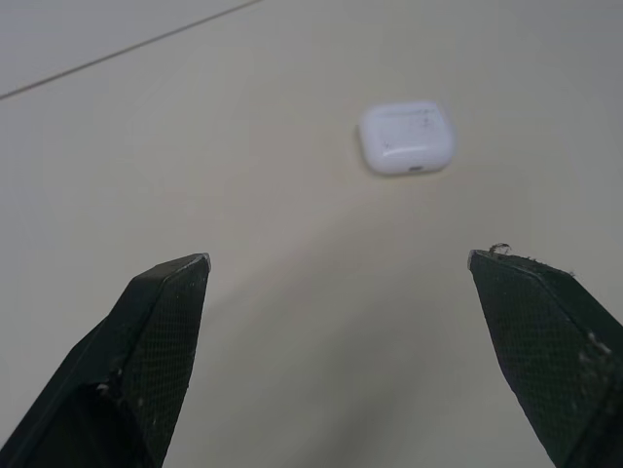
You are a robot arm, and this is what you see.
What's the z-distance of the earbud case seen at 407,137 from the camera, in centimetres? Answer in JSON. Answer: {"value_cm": 19.3}
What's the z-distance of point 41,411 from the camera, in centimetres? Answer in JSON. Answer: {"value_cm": 5.4}
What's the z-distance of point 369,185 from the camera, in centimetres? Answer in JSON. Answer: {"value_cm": 20.3}
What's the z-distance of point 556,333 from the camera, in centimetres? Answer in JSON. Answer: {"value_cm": 6.6}
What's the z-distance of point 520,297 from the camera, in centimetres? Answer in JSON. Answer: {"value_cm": 7.8}
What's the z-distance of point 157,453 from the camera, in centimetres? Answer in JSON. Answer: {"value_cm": 6.7}
